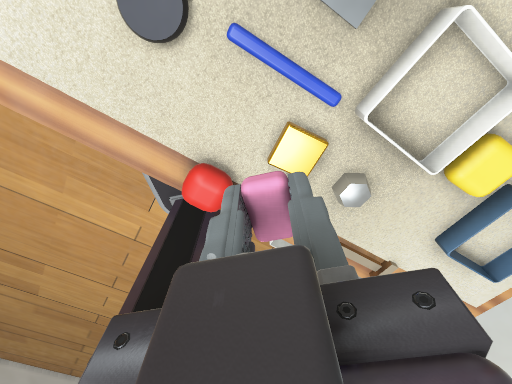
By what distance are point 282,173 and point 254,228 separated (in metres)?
0.039

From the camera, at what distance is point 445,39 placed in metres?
0.275

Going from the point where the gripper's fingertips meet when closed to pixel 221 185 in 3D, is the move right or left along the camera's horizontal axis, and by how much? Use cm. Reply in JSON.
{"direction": "left", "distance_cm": 5.3}

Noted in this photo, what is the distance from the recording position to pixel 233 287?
0.049 m

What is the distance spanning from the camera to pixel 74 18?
0.882 ft

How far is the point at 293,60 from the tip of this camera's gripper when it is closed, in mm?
202

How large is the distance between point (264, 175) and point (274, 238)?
41 mm

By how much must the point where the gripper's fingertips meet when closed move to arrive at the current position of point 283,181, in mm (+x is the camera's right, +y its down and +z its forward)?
(7, -9, -19)

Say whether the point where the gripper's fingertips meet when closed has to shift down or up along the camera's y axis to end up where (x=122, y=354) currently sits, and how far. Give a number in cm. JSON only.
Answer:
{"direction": "down", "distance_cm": 3.9}

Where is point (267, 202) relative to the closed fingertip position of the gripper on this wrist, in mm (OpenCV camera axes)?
(-1, 2, -14)

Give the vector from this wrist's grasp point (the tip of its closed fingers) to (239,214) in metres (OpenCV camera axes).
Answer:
(-0.016, 0.008, -0.031)

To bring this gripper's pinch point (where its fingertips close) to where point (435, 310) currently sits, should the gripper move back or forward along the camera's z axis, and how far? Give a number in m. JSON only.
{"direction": "back", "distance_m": 0.100}

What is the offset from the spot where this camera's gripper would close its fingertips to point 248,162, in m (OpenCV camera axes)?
(-0.018, -0.044, 0.196)

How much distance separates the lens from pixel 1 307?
1.954m

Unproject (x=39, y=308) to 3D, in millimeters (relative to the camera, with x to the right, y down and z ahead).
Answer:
(-1656, 891, 1956)

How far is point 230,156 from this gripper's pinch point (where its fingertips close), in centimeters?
20.3

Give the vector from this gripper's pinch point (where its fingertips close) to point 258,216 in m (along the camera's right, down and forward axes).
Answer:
(-0.006, 0.011, -0.009)

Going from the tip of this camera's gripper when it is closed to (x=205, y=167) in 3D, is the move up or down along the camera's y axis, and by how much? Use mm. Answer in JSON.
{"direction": "up", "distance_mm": 36}

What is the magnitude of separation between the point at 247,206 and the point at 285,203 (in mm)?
22

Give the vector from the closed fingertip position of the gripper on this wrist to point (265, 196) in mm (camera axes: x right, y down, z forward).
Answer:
(-3, -1, -16)
